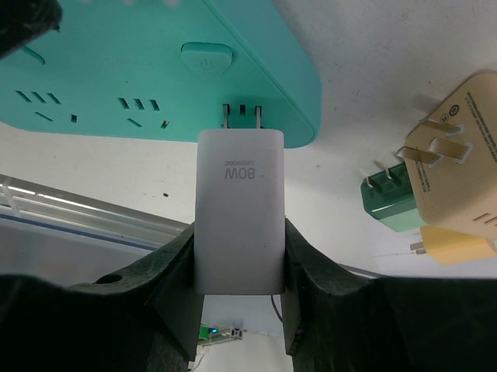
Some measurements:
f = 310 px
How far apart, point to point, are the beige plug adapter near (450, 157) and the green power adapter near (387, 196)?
about 5.8 centimetres
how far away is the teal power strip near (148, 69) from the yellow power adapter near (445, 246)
about 24.7 centimetres
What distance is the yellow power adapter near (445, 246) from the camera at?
about 23.9 centimetres
